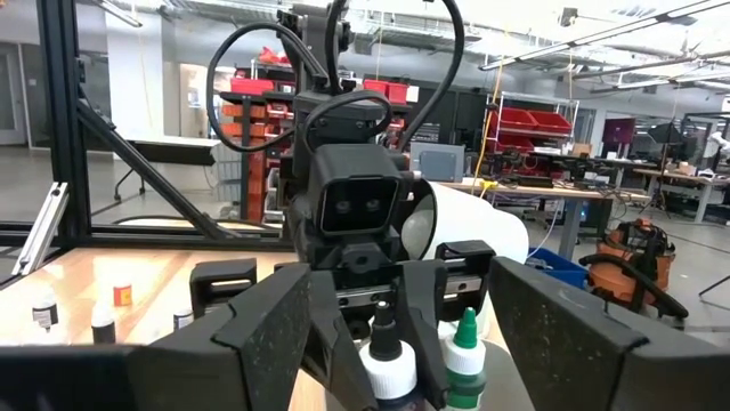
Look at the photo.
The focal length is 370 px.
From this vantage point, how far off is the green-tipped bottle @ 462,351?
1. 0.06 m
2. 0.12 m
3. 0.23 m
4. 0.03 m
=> 3
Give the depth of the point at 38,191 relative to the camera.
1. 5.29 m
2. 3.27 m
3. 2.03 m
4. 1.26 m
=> 2
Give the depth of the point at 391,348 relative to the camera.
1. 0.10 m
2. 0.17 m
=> 2
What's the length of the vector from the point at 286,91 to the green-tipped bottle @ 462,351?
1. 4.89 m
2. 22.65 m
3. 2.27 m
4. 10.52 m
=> 3
